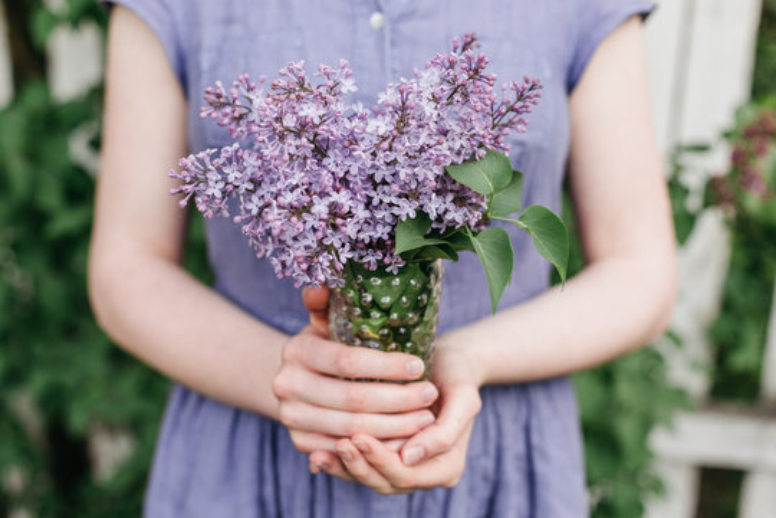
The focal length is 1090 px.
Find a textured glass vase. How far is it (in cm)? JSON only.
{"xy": [388, 308], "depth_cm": 77.5}
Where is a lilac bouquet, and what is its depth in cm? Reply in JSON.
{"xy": [372, 184], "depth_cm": 69.6}
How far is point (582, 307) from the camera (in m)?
0.953
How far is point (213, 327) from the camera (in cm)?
94.5
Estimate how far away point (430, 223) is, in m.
0.713
